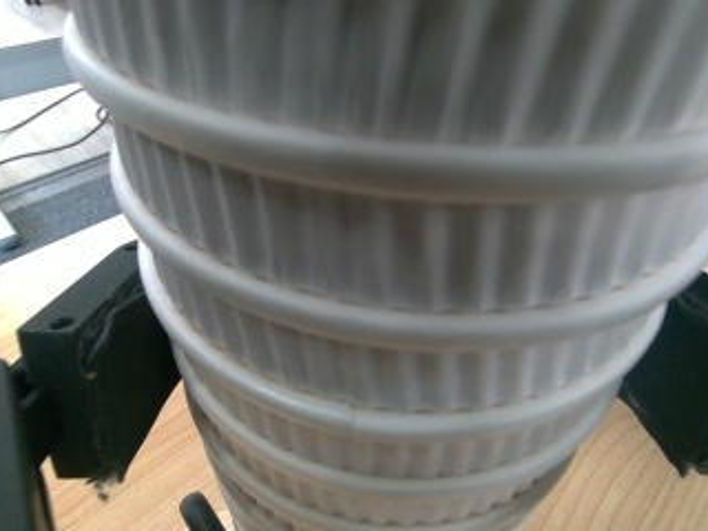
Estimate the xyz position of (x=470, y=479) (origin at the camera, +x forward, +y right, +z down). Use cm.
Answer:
(6.7, 1.6, 3.0)

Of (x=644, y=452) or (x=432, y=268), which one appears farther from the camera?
(x=644, y=452)

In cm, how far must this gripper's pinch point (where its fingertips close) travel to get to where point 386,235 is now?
6.6

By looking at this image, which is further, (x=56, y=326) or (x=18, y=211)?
(x=18, y=211)

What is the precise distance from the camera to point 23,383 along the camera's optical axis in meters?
0.065

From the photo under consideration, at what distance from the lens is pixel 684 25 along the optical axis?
37 mm

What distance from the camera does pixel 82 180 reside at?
5.254ft

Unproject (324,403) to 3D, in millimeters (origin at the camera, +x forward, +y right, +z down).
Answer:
(60, -4, 17)

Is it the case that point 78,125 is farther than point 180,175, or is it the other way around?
point 78,125

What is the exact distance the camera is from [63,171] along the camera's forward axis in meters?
1.634

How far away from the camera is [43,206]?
148.2 centimetres

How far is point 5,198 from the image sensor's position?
4.956ft

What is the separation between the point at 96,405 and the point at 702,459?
0.295 feet

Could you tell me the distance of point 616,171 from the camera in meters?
0.042

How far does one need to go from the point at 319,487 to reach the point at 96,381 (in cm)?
3.6

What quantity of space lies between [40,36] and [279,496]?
77.37 inches

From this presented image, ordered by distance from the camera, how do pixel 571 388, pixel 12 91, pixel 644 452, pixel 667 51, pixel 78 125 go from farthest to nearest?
pixel 78 125 > pixel 12 91 > pixel 644 452 > pixel 571 388 > pixel 667 51

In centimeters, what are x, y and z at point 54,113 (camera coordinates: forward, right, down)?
(193.8, -121.8, -61.6)

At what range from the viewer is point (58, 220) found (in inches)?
56.63

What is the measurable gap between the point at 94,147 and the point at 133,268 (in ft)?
6.487

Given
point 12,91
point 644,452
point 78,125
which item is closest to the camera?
point 644,452

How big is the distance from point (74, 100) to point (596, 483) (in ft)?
7.767

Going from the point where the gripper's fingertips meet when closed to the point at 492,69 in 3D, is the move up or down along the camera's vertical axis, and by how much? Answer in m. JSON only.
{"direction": "up", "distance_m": 0.018}

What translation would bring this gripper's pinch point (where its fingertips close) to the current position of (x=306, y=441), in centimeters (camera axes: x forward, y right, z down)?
(-4.7, -1.6, 2.2)

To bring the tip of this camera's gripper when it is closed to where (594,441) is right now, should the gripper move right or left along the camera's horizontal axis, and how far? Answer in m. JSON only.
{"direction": "right", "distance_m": 0.127}

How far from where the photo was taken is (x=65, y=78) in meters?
1.532

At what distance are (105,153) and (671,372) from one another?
6.434 ft
